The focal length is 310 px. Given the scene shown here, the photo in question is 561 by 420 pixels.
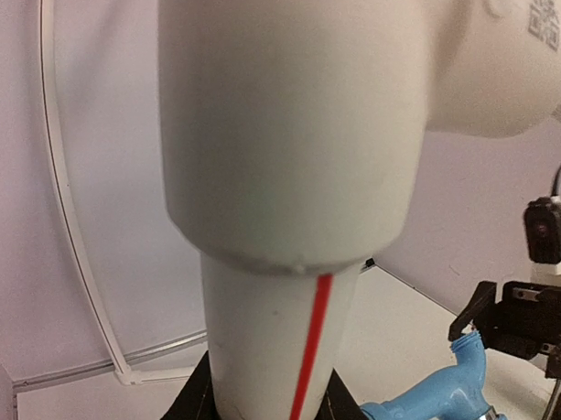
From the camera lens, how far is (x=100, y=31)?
0.38 metres

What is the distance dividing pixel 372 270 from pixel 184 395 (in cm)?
99.8

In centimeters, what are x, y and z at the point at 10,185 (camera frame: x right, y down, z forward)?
(-44.4, -3.8, 37.8)

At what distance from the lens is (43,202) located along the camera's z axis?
0.42m

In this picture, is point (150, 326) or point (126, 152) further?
point (150, 326)

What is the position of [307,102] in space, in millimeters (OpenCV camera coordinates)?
(3, -13, 36)

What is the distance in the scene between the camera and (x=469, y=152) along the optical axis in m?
0.71

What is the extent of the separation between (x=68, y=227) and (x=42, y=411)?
0.45m

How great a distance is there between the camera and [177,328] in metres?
0.69

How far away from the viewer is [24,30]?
0.30m

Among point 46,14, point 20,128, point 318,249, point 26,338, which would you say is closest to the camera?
point 318,249

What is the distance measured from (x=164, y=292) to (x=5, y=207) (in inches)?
14.77

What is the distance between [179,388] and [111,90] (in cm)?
58.9

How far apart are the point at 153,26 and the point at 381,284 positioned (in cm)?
90.8

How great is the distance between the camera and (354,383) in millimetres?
596

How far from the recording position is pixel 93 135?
1.450ft

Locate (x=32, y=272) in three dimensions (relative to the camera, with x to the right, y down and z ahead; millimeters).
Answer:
(-460, 120, 445)

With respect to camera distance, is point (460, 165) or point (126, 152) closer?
point (126, 152)

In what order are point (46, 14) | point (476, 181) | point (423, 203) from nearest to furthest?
point (46, 14) < point (476, 181) < point (423, 203)

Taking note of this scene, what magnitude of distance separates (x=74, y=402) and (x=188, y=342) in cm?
31.1

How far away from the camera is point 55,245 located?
45.9cm

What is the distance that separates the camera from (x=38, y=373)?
1.647 ft

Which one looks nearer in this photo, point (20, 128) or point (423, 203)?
point (20, 128)
